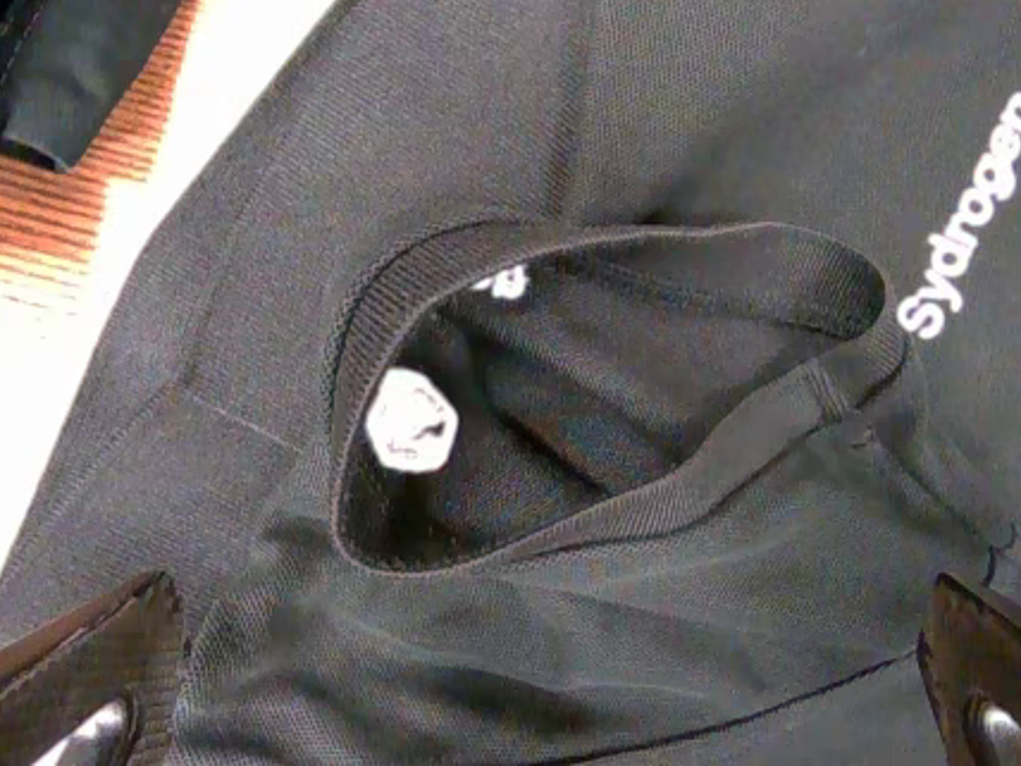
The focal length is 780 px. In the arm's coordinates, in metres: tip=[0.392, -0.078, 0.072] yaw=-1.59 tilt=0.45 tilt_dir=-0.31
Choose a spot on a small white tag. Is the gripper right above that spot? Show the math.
Small white tag: at (411, 416)
Where the gripper would land: (516, 505)
Offset right in the image ~ -0.019 m
Offset up in the image ~ 0.018 m
Image right, in the arm's axes = (cos(yaw), sin(yaw)) = (cos(-1.59), sin(-1.59)) = (-0.019, -1.000)
Image up, in the arm's axes = (-sin(yaw), cos(yaw)) = (1.000, -0.019)
Move = offset right * image right + offset up * image up = -0.019 * (-0.019, -1.000) + 0.018 * (1.000, -0.019) = (0.018, 0.019) m
New position = tip + move = (0.392, -0.078) + (0.018, 0.019) = (0.410, -0.059) m
Distance to move = sqrt(0.018**2 + 0.019**2) = 0.026 m
Lined up (within 0.02 m)? 0.026 >= 0.02, so no
